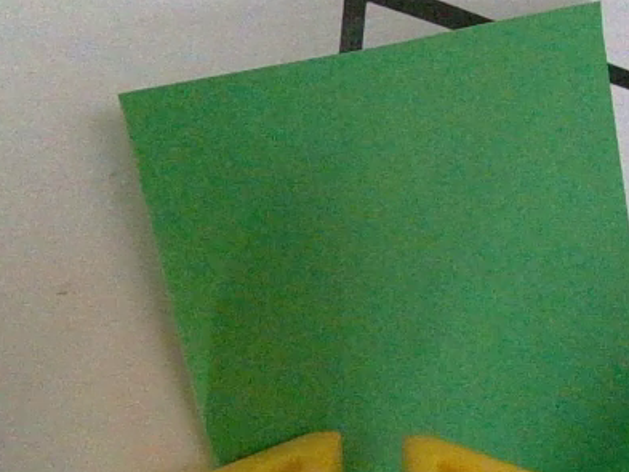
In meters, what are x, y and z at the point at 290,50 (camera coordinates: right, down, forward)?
(-0.003, -0.026, 0.089)

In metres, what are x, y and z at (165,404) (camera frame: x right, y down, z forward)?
(-0.019, 0.021, 0.082)

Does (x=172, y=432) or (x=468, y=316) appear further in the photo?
(x=468, y=316)

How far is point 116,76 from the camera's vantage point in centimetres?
7.7

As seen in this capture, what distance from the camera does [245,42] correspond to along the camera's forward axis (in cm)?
8.5

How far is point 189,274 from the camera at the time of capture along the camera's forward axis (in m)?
0.082

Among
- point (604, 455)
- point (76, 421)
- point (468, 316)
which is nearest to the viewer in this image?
point (76, 421)

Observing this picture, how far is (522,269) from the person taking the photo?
0.112 m

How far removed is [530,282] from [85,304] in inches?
2.99

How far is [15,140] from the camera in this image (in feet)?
0.237

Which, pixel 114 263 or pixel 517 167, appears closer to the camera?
pixel 114 263

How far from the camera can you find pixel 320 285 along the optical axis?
9.1 cm

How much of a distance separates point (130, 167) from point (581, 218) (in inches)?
3.35

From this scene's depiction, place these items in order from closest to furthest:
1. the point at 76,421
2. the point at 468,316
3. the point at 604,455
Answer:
the point at 76,421 → the point at 468,316 → the point at 604,455

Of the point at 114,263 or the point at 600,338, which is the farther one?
the point at 600,338

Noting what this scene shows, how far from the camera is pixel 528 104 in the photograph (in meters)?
0.111

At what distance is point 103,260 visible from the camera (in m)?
0.078

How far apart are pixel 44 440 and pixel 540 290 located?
84 millimetres

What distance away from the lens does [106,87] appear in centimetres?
7.7

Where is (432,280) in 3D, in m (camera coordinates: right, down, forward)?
(0.019, 0.007, 0.102)

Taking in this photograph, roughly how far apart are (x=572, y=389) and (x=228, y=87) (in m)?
0.088
